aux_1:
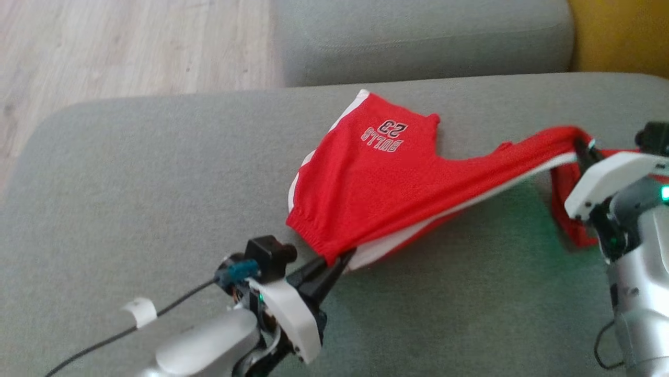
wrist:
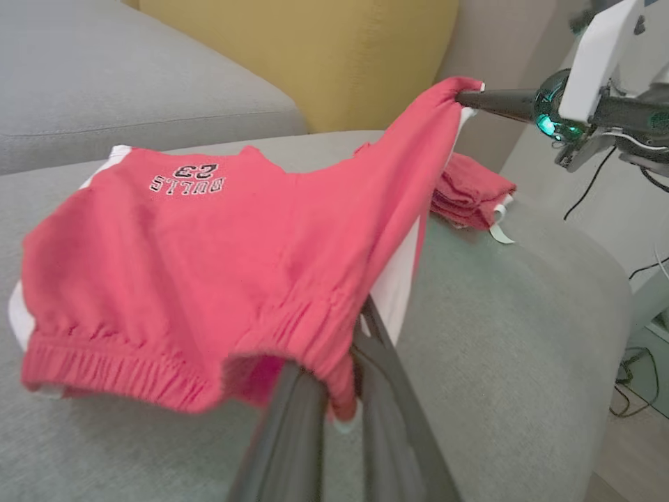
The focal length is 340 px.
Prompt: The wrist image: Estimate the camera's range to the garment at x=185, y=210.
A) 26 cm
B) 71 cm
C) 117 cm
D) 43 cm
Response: A)

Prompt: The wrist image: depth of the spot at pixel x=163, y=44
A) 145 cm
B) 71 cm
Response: B)

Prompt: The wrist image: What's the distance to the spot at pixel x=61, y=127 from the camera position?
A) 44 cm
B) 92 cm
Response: A)

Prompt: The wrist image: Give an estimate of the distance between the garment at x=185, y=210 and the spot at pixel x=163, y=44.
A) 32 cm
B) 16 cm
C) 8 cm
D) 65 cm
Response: D)

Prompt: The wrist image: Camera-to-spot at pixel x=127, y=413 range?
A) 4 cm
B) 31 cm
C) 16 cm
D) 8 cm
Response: C)

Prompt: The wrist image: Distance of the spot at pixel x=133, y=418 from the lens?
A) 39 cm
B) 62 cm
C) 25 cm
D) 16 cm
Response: D)

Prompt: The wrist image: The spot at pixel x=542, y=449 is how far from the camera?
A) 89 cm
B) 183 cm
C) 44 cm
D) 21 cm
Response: D)

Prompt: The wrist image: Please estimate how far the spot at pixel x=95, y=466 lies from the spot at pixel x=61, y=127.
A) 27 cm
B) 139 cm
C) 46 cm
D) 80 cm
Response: C)

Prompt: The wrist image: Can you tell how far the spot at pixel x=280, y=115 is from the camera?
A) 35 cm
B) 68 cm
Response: B)

